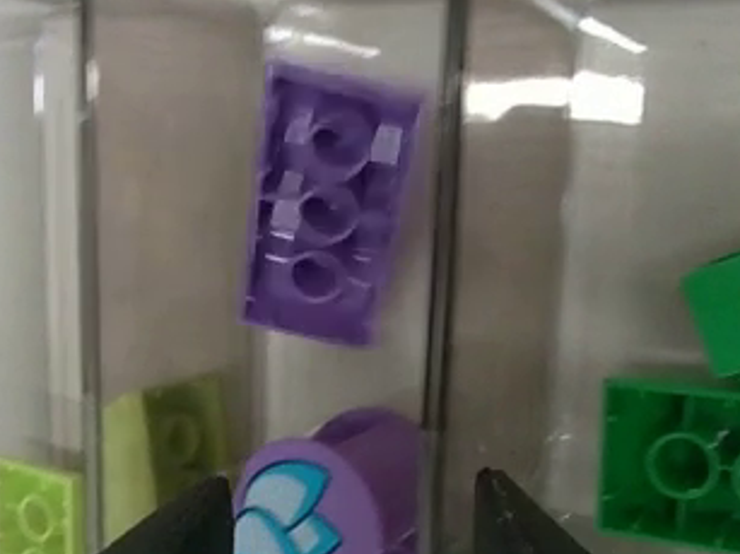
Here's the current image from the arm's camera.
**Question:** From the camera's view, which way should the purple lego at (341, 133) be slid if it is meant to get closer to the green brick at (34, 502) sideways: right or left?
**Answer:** Left.

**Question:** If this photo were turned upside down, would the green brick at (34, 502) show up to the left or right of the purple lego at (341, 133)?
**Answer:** Right.

